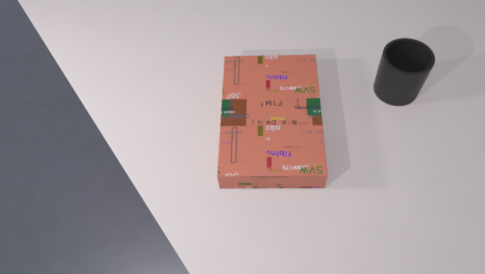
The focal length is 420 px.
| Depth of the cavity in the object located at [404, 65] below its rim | 6.4 cm |
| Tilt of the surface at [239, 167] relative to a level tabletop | 0° |
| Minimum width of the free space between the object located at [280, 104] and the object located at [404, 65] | 8.5 cm |
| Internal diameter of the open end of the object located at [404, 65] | 6.0 cm |
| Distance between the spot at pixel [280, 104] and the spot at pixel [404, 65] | 20.3 cm |
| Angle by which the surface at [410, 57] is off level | 88° |
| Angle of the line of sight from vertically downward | 33° |
